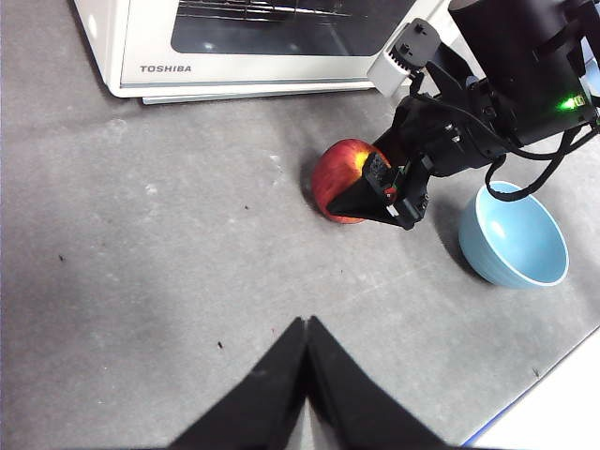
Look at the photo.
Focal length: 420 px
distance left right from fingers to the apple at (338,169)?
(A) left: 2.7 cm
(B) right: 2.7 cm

B

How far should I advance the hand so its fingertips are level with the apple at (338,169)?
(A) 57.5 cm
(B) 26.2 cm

B

